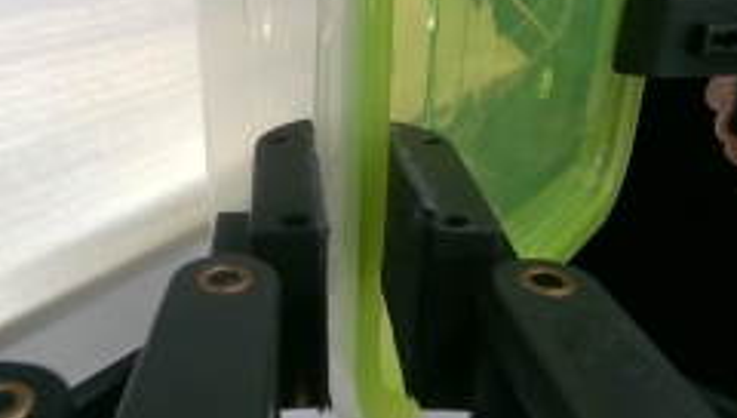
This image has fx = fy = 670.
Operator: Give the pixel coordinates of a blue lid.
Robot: Blue lid not visible.
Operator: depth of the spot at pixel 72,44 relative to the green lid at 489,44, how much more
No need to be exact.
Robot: 0.21 meters.
